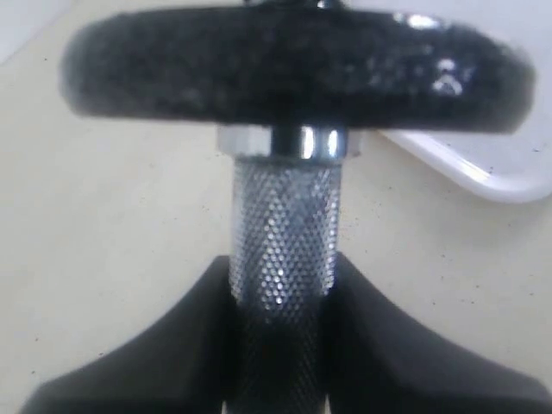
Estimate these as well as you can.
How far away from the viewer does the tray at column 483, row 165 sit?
19.5 cm.
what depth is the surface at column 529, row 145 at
19.4 cm.
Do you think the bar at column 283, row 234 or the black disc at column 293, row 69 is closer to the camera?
The black disc.
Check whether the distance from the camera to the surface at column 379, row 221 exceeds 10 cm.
Yes.
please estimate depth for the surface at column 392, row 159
21.4 cm.
